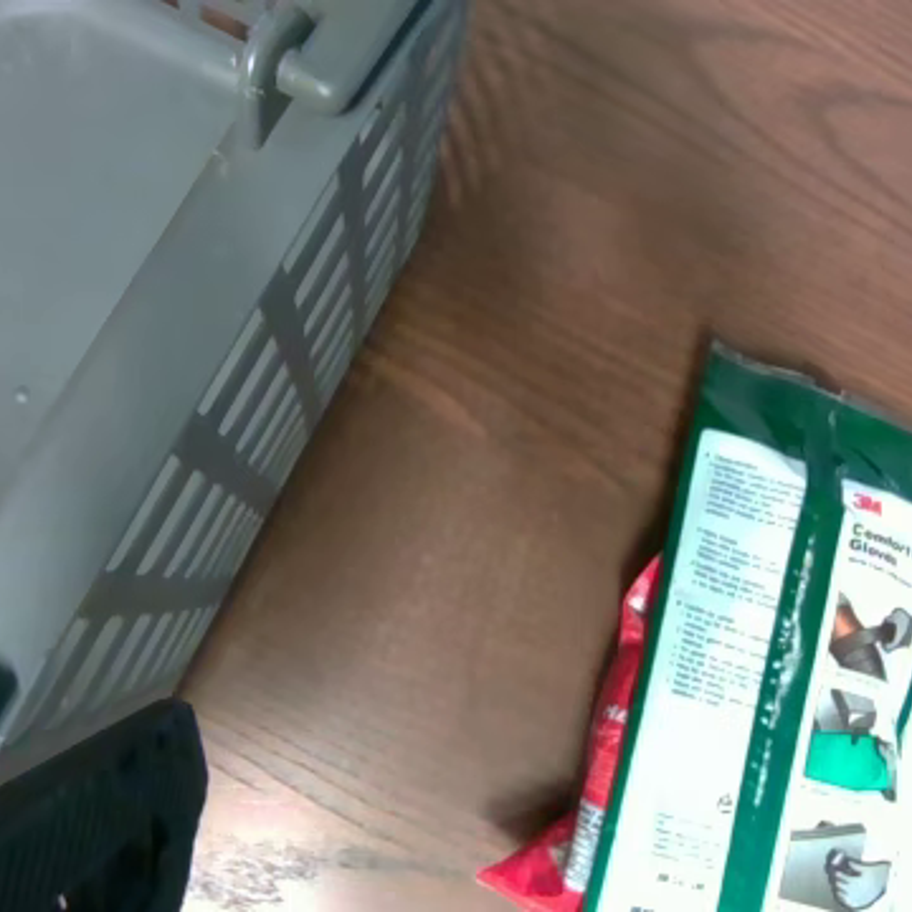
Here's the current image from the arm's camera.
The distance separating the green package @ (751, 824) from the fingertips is 27 cm.
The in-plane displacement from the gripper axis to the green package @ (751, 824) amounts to 8 cm to the right and 21 cm down.
